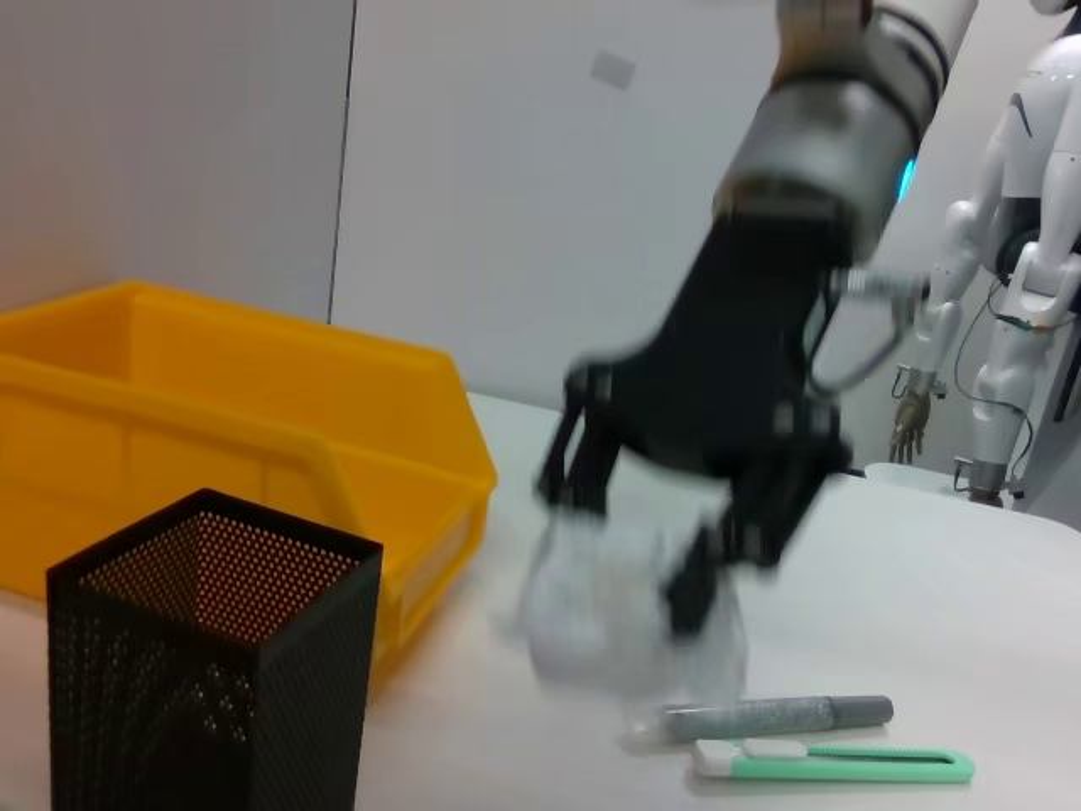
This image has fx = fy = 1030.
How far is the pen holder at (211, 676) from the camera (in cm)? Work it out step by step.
Physical span ≈ 9.7 cm
Opposite edges: (48, 650), (372, 650)
Span in the image = 372 − 48 = 324 px
Distance = focal length × physical span ÷ span in the image = 1030 × 9.7 ÷ 324 = 30.8 cm
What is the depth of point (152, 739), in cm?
29.6
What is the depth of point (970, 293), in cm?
217.2
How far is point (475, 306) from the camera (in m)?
0.820
